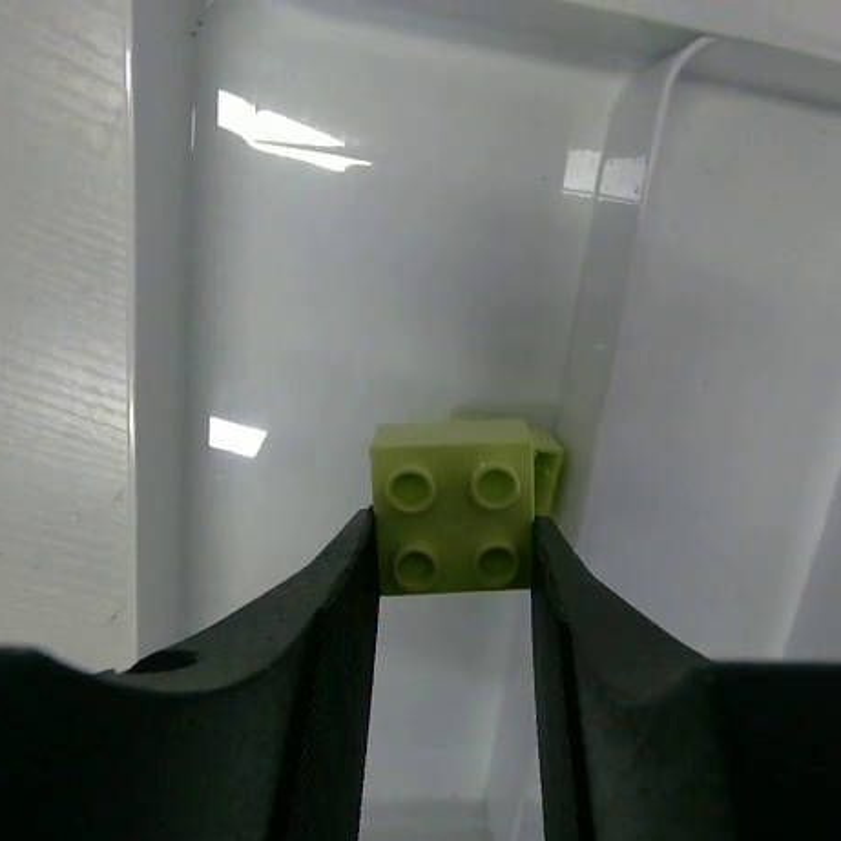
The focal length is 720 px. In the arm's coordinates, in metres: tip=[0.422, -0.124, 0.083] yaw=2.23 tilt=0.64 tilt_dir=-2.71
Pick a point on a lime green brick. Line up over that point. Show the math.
Lime green brick: at (456, 487)
Where the gripper would land: (460, 526)
Error right in the image ≈ -0.002 m
Error up in the image ≈ 0.013 m
Image right, in the arm's axes = (cos(yaw), sin(yaw)) = (cos(2.23), sin(2.23)) = (-0.612, 0.790)
Image up, in the arm's axes = (-sin(yaw), cos(yaw)) = (-0.790, -0.612)
Move = error right × image right + error up × image up = -0.002 × (-0.612, 0.790) + 0.013 × (-0.790, -0.612) = (-0.009, -0.010) m
Goal = tip + move = (0.422, -0.124) + (-0.009, -0.010) = (0.413, -0.134) m
Length of the move = √((-0.009)² + (-0.010)²) = 0.013 m
Lined up before the move (within 0.02 m)? 0.013 < 0.02, so yes
